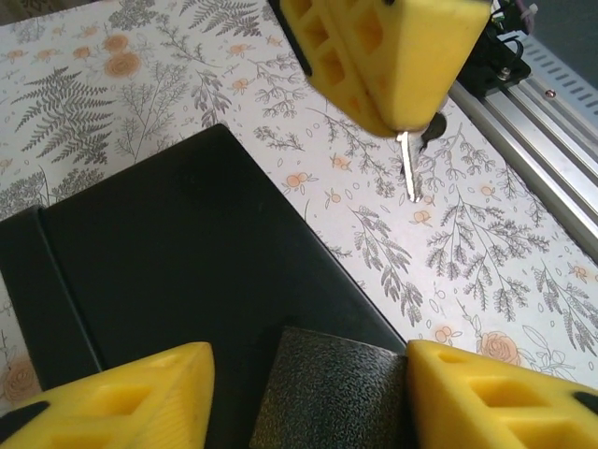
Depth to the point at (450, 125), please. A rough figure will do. 36 cm
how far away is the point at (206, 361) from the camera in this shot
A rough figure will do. 9 cm
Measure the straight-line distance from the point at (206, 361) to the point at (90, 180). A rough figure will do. 31 cm
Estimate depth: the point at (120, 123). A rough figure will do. 37 cm
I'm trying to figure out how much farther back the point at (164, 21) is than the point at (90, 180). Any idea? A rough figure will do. 11 cm
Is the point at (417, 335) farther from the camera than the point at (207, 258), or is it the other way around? The point at (417, 335)
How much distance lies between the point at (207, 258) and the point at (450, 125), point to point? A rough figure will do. 32 cm
